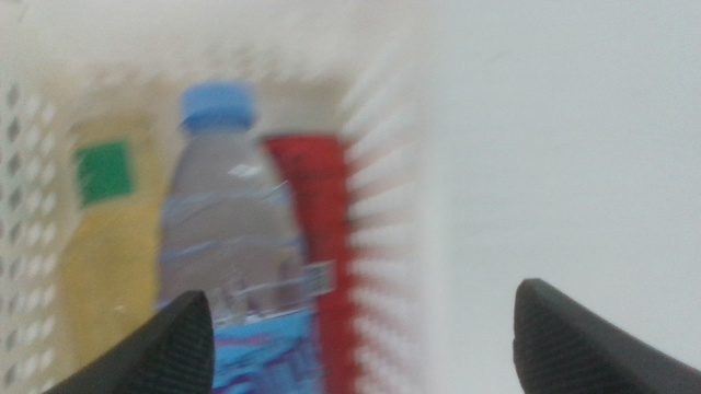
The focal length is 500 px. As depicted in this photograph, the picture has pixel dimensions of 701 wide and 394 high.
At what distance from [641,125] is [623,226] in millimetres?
72

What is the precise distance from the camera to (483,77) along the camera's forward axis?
333 mm

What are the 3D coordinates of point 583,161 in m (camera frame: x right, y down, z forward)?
(0.156, -0.024, 0.335)

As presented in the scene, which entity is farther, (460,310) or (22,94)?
(460,310)

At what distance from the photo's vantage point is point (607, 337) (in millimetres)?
89

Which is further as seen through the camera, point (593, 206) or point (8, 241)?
point (593, 206)

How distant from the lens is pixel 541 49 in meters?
0.340

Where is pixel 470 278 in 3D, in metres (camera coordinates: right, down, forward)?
(0.076, 0.052, 0.315)

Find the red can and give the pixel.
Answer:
[318,219]

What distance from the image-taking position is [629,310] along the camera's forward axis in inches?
12.85

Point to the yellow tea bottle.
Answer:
(104, 241)

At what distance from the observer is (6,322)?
0.704 ft

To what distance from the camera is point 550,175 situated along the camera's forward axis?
330 millimetres

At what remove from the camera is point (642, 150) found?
34.2cm

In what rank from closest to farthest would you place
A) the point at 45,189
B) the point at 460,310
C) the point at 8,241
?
1. the point at 8,241
2. the point at 45,189
3. the point at 460,310

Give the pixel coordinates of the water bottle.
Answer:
(237, 252)

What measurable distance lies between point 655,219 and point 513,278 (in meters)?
0.110

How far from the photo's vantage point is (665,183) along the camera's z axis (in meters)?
0.341

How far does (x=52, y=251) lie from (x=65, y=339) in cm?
4.5

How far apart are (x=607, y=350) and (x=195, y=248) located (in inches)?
6.24
